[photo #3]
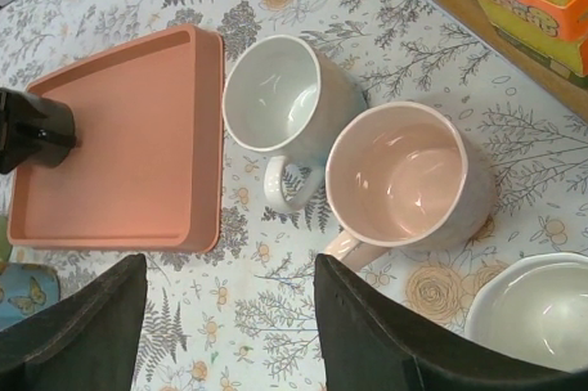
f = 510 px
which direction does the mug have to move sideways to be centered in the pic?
left
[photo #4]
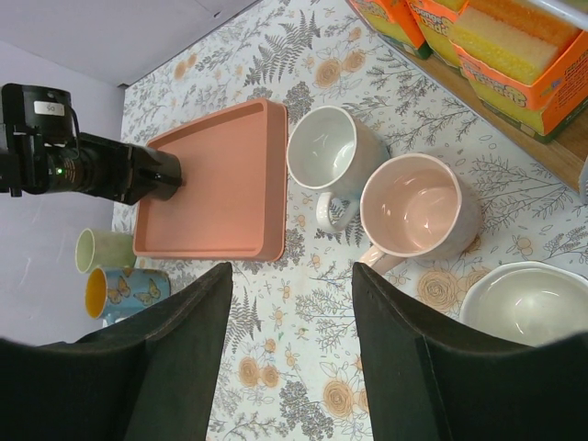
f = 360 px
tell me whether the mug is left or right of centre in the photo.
right
